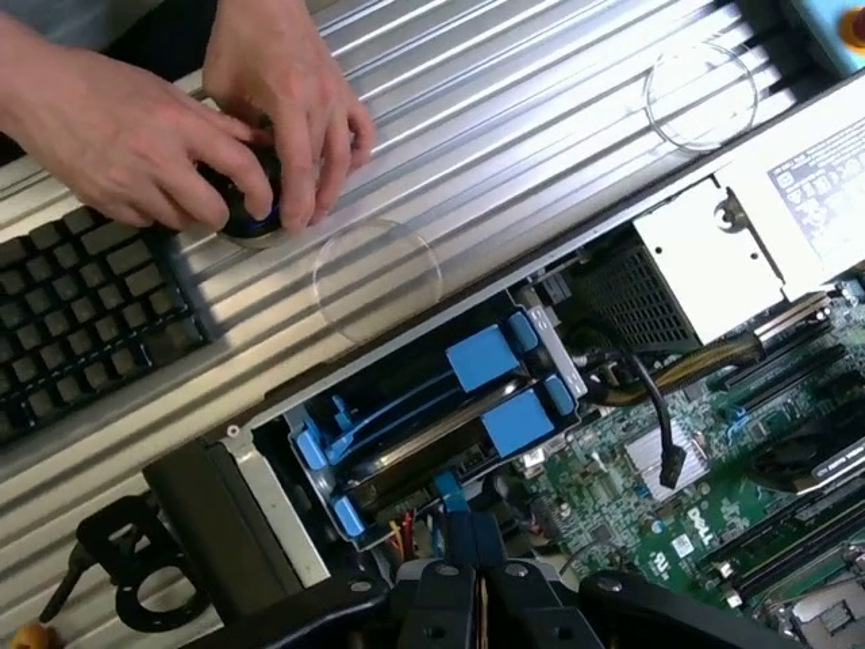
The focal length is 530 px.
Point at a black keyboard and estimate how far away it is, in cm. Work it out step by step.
Location: (97, 314)
Edges: (28, 236), (104, 393)
Span in pixels = √((104 - 28)² + (393 - 236)²) = 174 px
Actual span ≈ 11.9 cm
Distance = focal length × actual span / span in pixels = 530 × 11.9 / 174 = 36.2 cm
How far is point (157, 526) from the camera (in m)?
0.345
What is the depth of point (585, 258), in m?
0.257
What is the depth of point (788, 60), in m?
0.425
